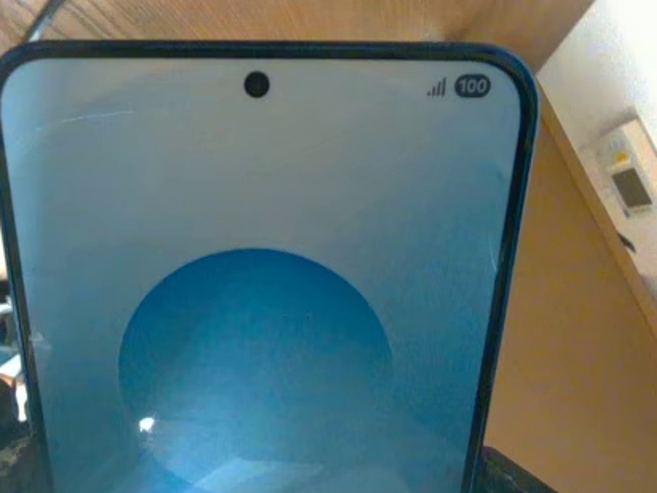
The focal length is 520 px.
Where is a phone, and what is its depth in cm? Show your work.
Position in the image: (260, 192)
Opposite edges: (15, 306), (505, 309)
Apparent size = √((505 - 15)² + (309 - 306)²) = 490 px
True size ≈ 7.5 cm
Distance = focal length · true size / apparent size = 520 · 7.5 / 490 = 8.0 cm
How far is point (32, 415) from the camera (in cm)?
8.5
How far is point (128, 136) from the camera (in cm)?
7.2
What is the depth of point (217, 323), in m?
0.079
